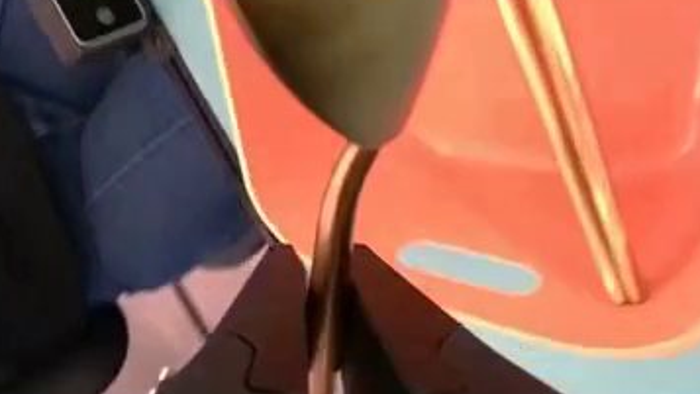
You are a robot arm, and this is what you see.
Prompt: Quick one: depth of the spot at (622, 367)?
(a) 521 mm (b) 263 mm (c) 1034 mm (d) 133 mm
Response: (b)

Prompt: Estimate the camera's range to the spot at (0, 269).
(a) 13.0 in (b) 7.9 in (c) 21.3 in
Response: (c)

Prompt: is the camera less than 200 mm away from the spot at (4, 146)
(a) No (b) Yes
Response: (a)

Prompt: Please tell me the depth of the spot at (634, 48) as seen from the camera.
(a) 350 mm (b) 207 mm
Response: (b)

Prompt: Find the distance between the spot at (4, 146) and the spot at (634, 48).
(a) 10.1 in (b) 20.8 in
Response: (b)

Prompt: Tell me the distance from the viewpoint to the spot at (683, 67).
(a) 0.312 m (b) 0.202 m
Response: (b)

